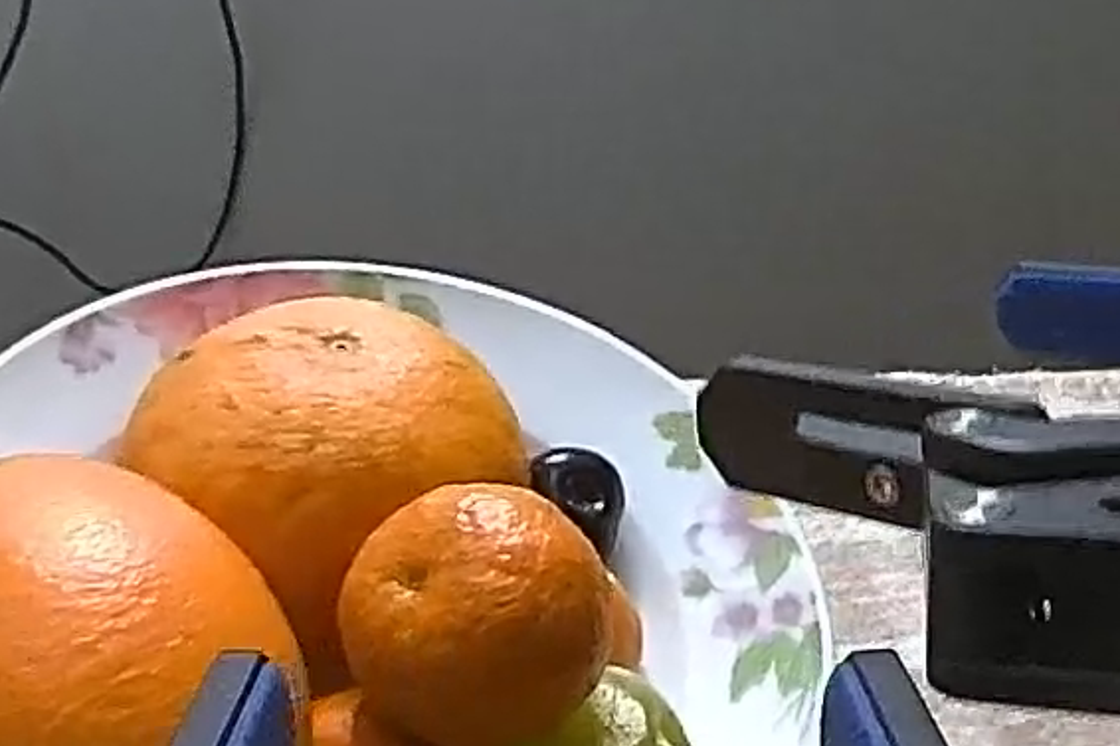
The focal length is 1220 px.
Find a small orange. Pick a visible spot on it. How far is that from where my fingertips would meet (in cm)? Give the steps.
Where the fingertips would meet: at (558, 682), depth ≈ 13.1 cm
Small orange: at (477, 616), depth ≈ 16.1 cm
Forward = object depth − fingertip depth = 16.1 − 13.1 = 3.0 cm
Right of the fingertips ≈ -1.1 cm
Down from the fingertips ≈ -0.1 cm
Straight-line distance = √(forward² + right² + down²) = √(3.0² + (-1.1)² + (-0.1)²) = 3.2 cm
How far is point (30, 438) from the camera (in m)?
0.227
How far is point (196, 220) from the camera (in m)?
0.556
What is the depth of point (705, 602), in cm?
22.9
